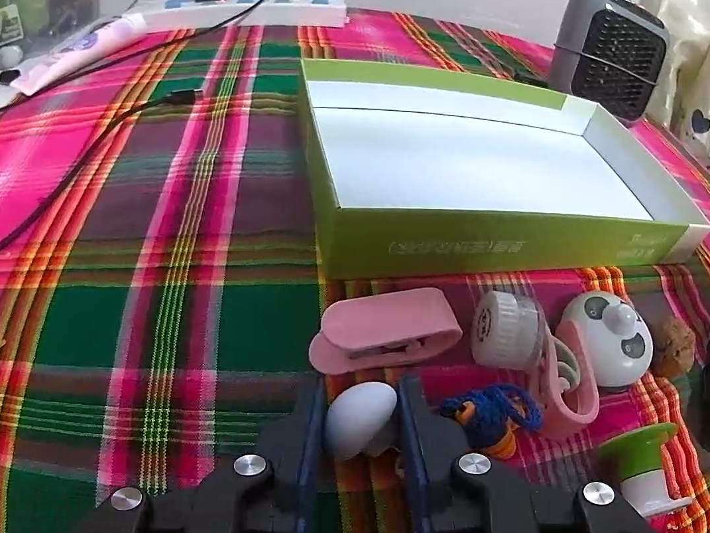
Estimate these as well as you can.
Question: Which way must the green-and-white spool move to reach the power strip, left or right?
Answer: Left

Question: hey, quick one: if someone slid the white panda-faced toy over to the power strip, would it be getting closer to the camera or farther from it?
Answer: Farther

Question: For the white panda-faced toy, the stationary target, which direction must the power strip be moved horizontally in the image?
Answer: Right

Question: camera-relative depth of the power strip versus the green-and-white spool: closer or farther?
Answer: Farther

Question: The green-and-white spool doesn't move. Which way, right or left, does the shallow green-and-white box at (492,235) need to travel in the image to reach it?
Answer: Right

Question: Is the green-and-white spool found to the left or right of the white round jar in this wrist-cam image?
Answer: Right

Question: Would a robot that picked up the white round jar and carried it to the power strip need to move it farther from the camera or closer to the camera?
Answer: Farther

